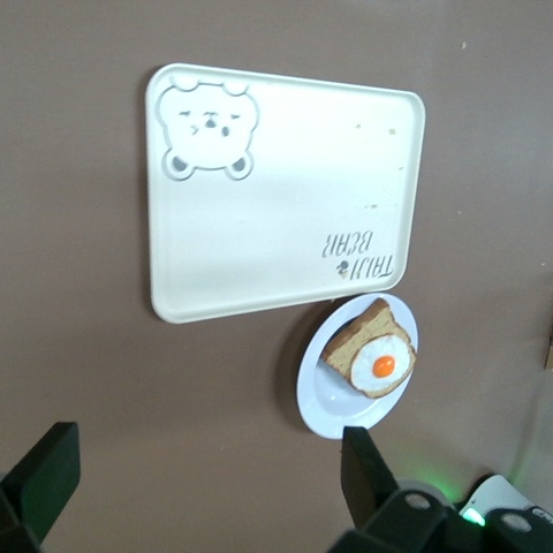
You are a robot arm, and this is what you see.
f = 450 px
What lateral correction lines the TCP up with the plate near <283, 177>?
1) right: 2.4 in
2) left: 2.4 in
1
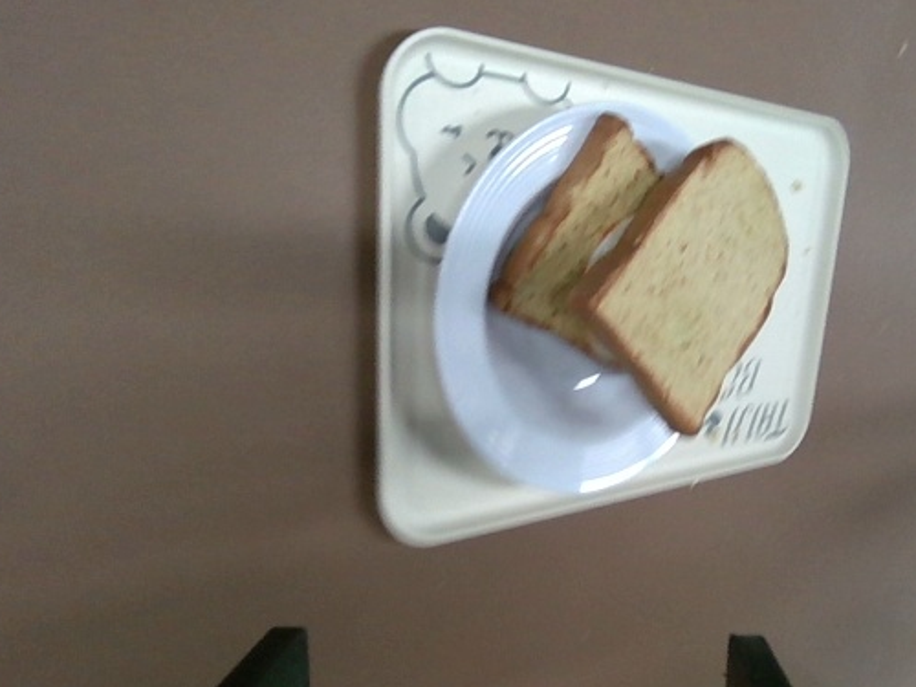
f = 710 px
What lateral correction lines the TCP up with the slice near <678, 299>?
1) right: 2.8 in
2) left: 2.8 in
1
